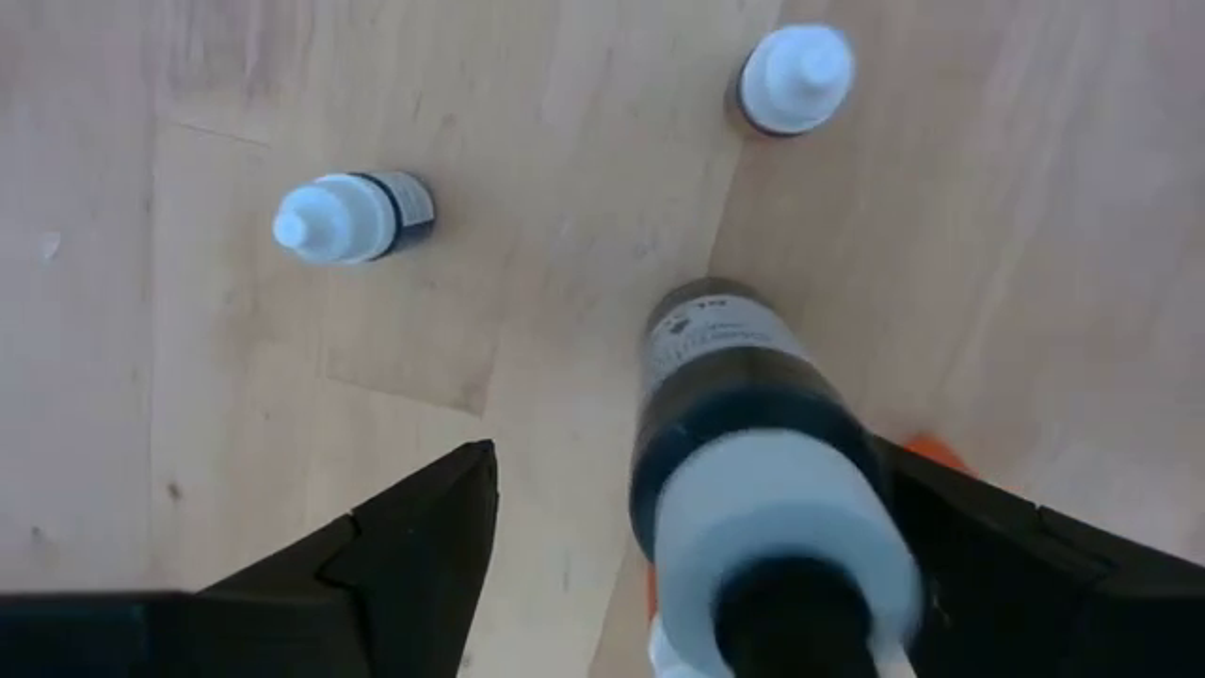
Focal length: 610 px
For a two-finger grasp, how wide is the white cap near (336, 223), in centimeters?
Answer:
2.2
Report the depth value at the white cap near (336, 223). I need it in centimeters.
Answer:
11.0
